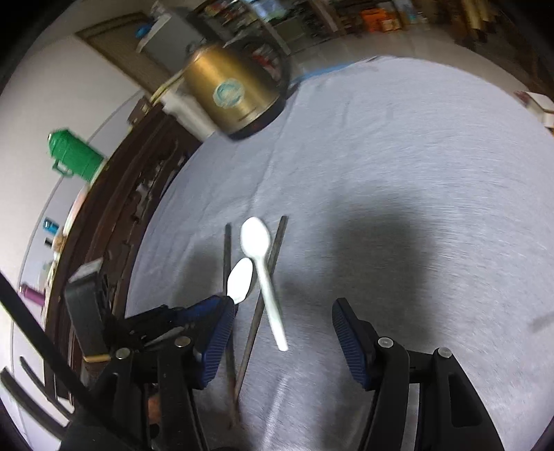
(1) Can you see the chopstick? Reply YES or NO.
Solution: YES
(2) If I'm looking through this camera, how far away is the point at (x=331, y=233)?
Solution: Measured from the camera, the point at (x=331, y=233) is 0.193 meters away.
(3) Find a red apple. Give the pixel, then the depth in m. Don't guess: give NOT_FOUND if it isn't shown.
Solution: NOT_FOUND
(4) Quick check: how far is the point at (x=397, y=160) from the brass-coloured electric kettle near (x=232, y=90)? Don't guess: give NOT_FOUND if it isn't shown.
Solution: The Euclidean distance from the point at (x=397, y=160) to the brass-coloured electric kettle near (x=232, y=90) measures 0.294 meters.
